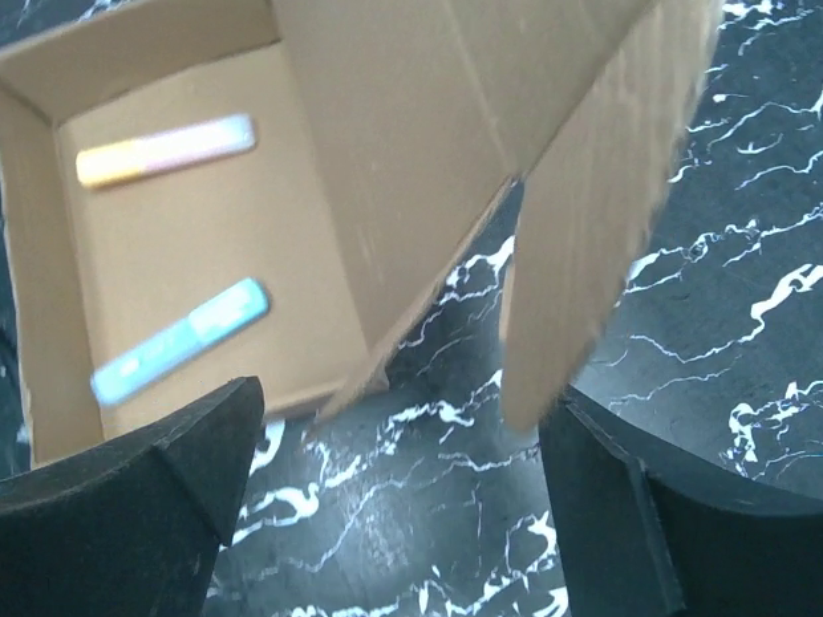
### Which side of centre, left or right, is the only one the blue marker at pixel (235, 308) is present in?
left

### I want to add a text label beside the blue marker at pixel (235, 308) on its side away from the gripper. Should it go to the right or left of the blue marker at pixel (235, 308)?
left

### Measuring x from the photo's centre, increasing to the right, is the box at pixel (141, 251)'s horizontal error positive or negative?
negative

